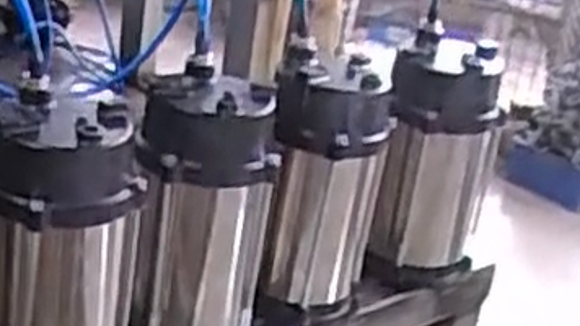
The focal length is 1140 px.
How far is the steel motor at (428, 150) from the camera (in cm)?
122.1
